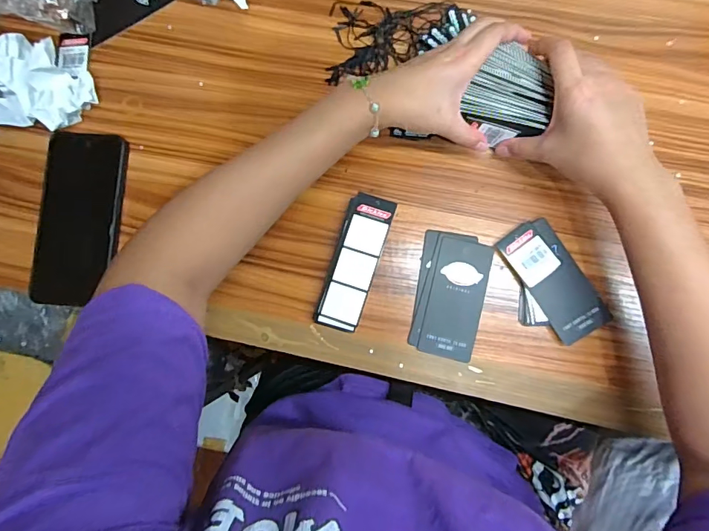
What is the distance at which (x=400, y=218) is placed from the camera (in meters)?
0.421

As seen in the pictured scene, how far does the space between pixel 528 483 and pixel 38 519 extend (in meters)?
0.426

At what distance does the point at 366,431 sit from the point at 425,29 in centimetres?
39.1

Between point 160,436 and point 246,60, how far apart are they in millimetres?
370

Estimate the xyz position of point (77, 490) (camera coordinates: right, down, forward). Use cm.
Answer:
(-12.1, 9.8, 19.2)

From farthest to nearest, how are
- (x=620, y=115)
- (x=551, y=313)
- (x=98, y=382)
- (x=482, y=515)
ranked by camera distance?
(x=551, y=313) > (x=620, y=115) > (x=482, y=515) > (x=98, y=382)

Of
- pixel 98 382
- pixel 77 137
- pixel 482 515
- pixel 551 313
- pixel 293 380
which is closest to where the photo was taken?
pixel 98 382

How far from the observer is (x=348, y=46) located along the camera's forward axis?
436mm

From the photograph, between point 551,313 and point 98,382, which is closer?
point 98,382

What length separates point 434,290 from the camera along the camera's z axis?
1.338 ft

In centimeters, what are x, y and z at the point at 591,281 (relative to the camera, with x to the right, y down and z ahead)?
(21.5, 1.5, 39.7)

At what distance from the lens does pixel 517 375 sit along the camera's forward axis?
401 mm

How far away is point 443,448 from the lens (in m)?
0.401

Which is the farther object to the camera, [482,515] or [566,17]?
[566,17]

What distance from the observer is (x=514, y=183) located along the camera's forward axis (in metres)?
0.418

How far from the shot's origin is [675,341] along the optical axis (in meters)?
0.305

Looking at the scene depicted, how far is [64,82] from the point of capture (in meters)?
0.425

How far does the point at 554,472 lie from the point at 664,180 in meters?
0.321

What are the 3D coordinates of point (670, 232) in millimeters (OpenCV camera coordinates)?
(221, -23, 305)

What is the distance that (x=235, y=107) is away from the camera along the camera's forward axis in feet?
1.487

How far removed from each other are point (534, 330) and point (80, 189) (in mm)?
458

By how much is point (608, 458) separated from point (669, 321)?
0.877 meters

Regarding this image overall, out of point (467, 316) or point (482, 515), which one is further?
point (467, 316)
